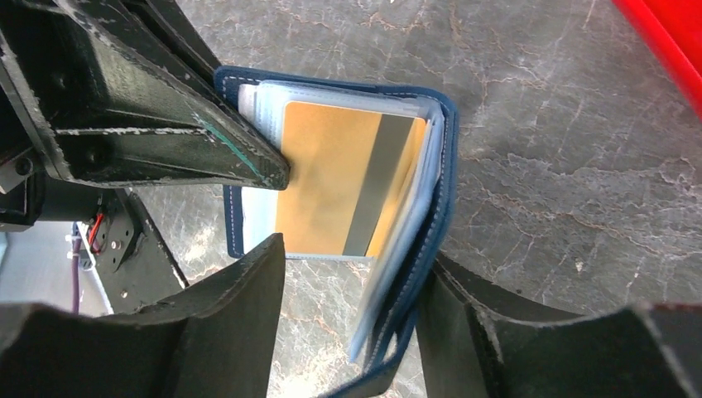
Q1. how far behind pixel column 560, row 29, depth-wise, is pixel column 84, row 293? No need to be exact. Say it as you would aloud.
A1. Two hundred seventy-three millimetres.

Q2. Let me check the distance from pixel column 606, row 177 to pixel column 597, row 233. No need to be exact. Say it as you would aloud.
A2. Twenty-five millimetres.

Q3. What's nearer the camera in this picture, pixel column 606, row 177 or pixel column 423, row 248?
A3. Pixel column 423, row 248.

Q4. how far is it pixel column 560, row 29 to pixel column 84, row 293
No need to be exact. Say it as you would aloud.
A4. Five hundred fifty-two millimetres.

